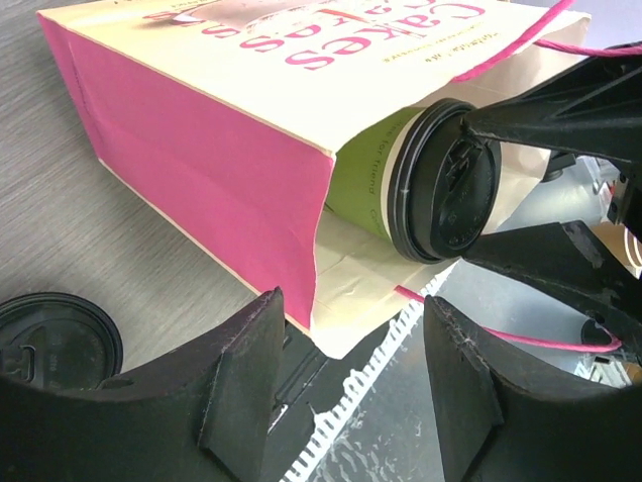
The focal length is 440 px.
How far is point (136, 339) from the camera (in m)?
0.357
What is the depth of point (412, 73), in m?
0.182
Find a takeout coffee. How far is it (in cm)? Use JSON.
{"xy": [414, 182], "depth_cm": 20.7}
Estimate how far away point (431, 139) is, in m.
0.205
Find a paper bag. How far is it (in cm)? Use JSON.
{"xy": [224, 106], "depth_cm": 16.5}
